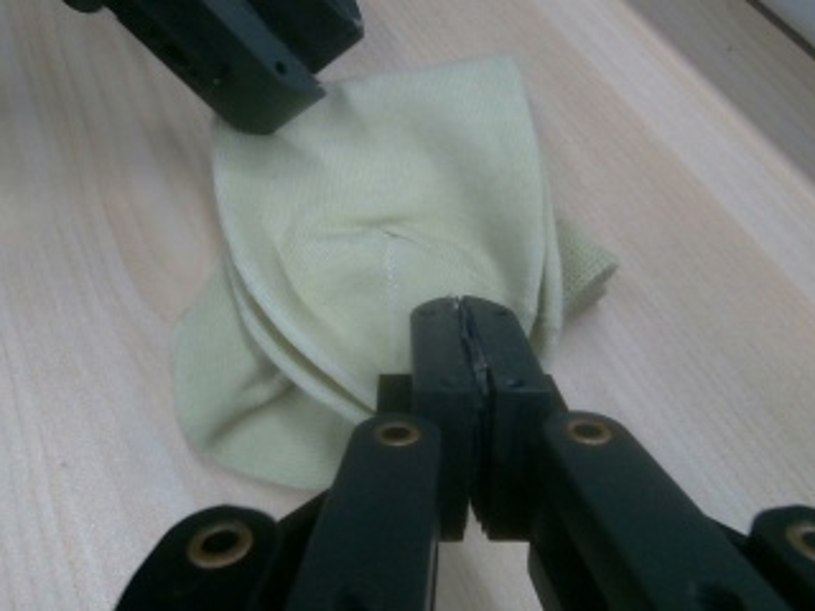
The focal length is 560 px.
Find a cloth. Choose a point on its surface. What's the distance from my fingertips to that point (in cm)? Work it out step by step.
Where the fingertips would meet: at (450, 337), depth ≈ 11.2 cm
Cloth: at (385, 212), depth ≈ 11.2 cm
Forward = object depth − fingertip depth = 11.2 − 11.2 = 0.0 cm
Right of the fingertips ≈ -1.3 cm
Down from the fingertips ≈ -2.5 cm
Straight-line distance = √(forward² + right² + down²) = √(0.0² + (-1.3)² + (-2.5)²) = 2.8 cm
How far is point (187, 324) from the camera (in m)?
0.115
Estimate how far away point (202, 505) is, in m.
0.116
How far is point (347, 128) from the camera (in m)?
0.118
